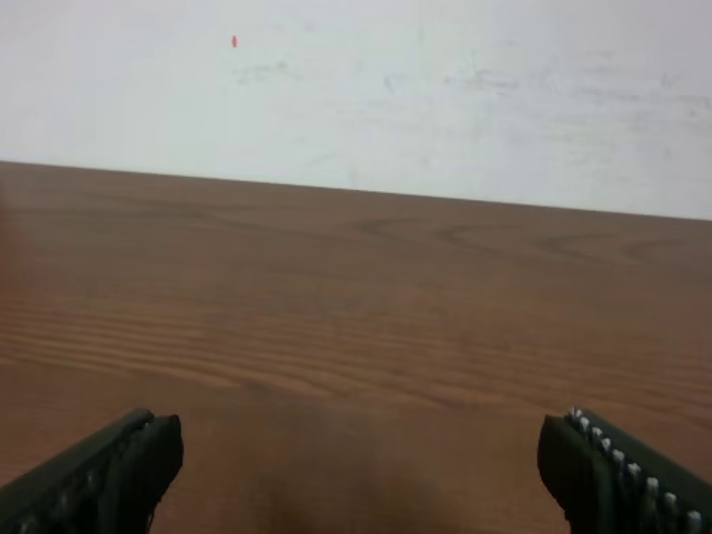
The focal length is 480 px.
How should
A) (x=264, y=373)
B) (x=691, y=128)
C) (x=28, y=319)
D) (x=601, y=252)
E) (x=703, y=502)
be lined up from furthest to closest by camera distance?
1. (x=691, y=128)
2. (x=601, y=252)
3. (x=28, y=319)
4. (x=264, y=373)
5. (x=703, y=502)

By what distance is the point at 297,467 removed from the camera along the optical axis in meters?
0.27

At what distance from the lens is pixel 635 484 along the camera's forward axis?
7.2 centimetres

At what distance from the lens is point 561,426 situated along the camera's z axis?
9.9 cm

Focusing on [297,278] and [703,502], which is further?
[297,278]

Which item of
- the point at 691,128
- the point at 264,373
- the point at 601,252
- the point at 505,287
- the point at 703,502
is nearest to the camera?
the point at 703,502

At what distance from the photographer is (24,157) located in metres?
0.64

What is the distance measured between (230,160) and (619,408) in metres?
0.50

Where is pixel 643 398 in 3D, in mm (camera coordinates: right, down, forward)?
(201, 92, 331)

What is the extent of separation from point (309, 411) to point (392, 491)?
74 mm

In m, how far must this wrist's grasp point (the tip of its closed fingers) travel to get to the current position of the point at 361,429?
0.21

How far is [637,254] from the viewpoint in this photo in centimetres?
51.0

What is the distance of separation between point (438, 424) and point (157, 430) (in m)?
0.24

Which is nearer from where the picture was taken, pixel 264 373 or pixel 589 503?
pixel 589 503

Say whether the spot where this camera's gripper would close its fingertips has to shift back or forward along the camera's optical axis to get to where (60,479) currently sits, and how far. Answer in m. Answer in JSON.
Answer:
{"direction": "back", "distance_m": 0.028}

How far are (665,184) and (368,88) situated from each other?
380 millimetres

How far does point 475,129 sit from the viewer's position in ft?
1.86

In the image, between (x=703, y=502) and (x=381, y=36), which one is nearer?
(x=703, y=502)

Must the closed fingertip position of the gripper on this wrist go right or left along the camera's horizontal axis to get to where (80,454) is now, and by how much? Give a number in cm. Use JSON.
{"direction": "left", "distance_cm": 4.2}

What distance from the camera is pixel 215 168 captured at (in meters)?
0.62

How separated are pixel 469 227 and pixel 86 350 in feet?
1.29

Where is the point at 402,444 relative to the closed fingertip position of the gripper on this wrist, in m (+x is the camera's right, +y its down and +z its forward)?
(0.028, 0.074, 0.196)

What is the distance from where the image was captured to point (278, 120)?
1.908ft

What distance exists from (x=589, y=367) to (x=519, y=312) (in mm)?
75

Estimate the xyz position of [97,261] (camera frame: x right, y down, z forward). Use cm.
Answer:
(-23.9, -0.5, 44.7)

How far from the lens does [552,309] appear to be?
0.42 meters

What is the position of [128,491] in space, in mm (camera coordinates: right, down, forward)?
(-40, 40, 85)
